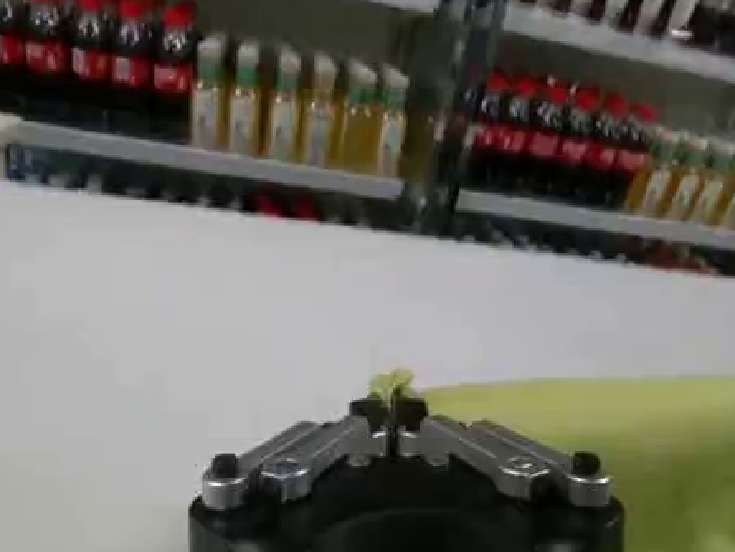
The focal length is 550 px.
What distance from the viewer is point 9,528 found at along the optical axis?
0.208 metres

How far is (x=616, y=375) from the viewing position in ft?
1.399

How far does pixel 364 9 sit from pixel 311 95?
0.340 metres

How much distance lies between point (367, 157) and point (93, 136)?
1.678 feet

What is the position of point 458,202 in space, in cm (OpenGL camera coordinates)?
(18.9, 15.4, -114.5)

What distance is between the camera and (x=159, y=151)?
0.997 metres

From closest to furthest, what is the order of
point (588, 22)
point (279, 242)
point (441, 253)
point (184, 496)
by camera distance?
1. point (184, 496)
2. point (279, 242)
3. point (441, 253)
4. point (588, 22)

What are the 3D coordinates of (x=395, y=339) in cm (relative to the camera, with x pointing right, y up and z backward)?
(2.0, -4.7, -40.4)

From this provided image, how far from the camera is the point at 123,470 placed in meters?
0.245

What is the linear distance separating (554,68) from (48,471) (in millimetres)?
1391

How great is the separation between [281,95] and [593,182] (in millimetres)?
704

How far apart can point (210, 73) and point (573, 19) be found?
72.1 cm

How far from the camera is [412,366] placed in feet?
1.240

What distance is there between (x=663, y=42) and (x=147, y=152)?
1054mm

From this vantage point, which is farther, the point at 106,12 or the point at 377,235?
the point at 106,12

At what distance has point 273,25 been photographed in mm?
1226

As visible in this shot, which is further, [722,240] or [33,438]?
[722,240]

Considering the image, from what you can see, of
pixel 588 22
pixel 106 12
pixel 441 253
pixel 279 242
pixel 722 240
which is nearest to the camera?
pixel 279 242

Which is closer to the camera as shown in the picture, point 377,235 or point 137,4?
point 377,235

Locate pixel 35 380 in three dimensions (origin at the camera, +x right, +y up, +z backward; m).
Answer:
(-0.176, -0.056, -0.284)

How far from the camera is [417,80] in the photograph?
1.085 m

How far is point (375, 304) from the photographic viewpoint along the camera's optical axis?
0.450 meters

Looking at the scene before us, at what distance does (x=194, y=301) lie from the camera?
392 millimetres
